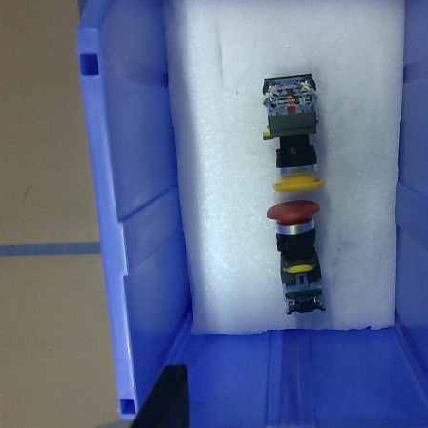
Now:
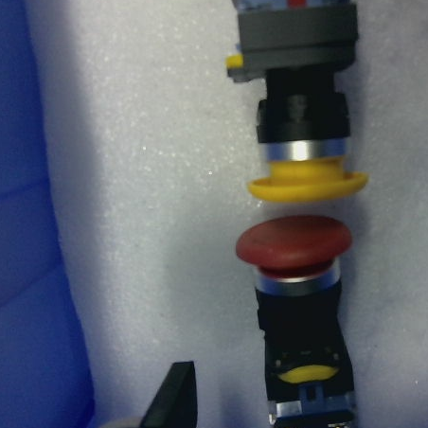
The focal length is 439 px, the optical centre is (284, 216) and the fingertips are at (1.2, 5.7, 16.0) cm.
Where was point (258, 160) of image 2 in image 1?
[276, 174]
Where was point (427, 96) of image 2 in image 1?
[356, 142]
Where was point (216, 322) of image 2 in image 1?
[257, 255]
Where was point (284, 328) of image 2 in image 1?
[289, 249]
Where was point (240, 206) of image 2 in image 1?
[268, 196]
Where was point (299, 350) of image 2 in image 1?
[296, 259]
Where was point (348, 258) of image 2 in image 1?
[321, 221]
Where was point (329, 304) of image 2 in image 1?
[309, 238]
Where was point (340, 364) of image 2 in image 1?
[314, 264]
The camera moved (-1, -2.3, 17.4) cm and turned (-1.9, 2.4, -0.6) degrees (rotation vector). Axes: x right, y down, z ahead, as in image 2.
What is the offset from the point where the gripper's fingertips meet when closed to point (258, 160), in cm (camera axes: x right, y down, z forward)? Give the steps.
Match in image 1: (276, 174)
Lens distortion: small
Corrected for the turn = (276, 174) rotated by (1.9, -2.4, 0.6) degrees = (258, 159)
Disparity in y = 159 - 160 = -1 px, too small to triangulate
Depth by eye ≈ 16.0 cm
Right of the camera = (x - centre x) * depth / focal length = (258 - 284) * 16.0 / 439 = -0.9 cm
Down from the camera = (y - centre y) * depth / focal length = (160 - 216) * 16.0 / 439 = -2.0 cm
From the fingertips = (right, down, depth) - fingertips = (-0.9, -2.0, 16.0) - (1.2, 5.7, 16.0) = (-2.1, -7.7, 0.0) cm
If I closed now, would that point be between the fingertips? no
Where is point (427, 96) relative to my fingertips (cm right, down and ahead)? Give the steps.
Match in image 1: (356, 142)
Lens distortion: small
Corrected for the turn = (356, 142) rotated by (1.9, -2.4, 0.6) degrees = (338, 128)
Disparity in x = 338 - 427 = -89 px
Pixels from centre = 338 - 284 = 54 px
Depth = (focal length * move right - pixels from centre * move ahead) / disparity = (439 * (-1) - 54 * 17.4) / (-89) = (-439 - 939.6) / (-89) = -1378.6 / (-89) = 15.5 cm
Right of the camera = (x - centre x) * depth / focal length = (427 - 284) * 15.5 / 439 = 5.0 cm
Down from the camera = (y - centre y) * depth / focal length = (96 - 216) * 15.5 / 439 = -4.2 cm
From the fingertips = (right, down, depth) - fingertips = (5.0, -4.2, 15.5) - (1.2, 5.7, 16.0) = (3.8, -9.9, -0.5) cm
If I closed now, would that point be between the fingertips? no
